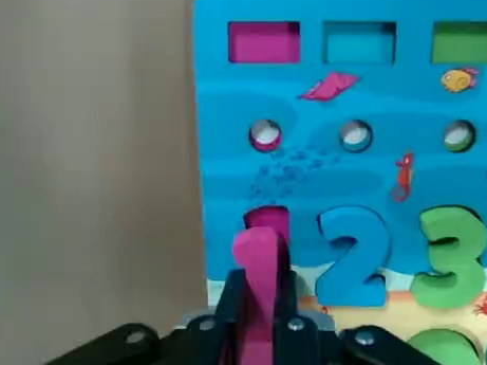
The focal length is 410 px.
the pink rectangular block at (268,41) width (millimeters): 15
